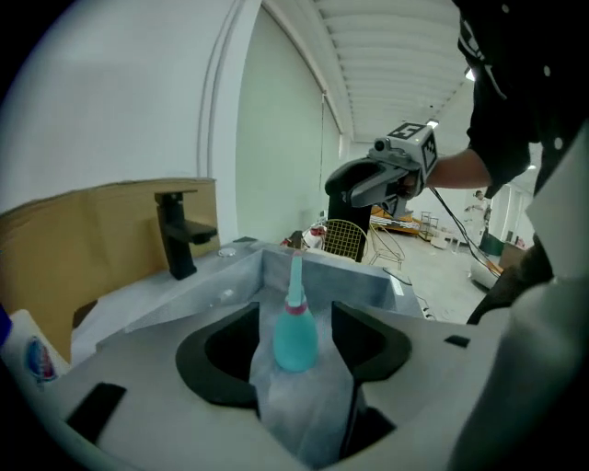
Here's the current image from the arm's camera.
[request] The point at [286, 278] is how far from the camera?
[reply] 40.3 centimetres
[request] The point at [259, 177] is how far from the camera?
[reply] 86.9 centimetres
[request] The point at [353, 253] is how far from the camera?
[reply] 125.6 centimetres
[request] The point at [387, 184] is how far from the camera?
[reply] 15.6 centimetres
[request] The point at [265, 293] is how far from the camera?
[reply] 41.3 centimetres
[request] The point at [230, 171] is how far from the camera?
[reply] 41.4 centimetres
